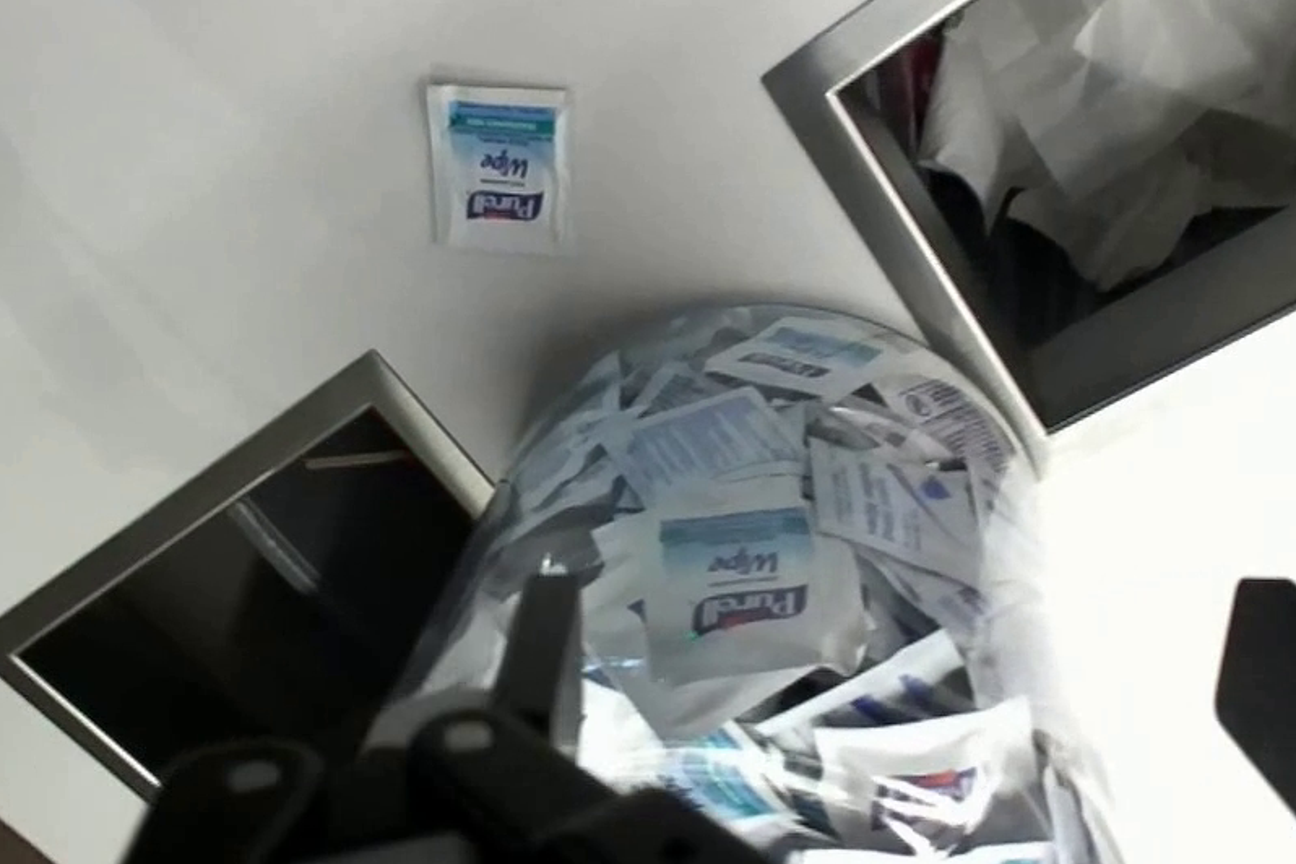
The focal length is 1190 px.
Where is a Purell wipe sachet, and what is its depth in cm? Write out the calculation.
Pixel: (496, 127)
Edges: (497, 88), (497, 250)
Span in the image = 250 - 88 = 162 px
Real span ≈ 5.7 cm
Distance = focal length × real span / span in the image = 1190 × 5.7 / 162 = 41.9 cm
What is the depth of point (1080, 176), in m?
0.563
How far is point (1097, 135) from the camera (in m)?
0.547
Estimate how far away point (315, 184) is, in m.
0.435
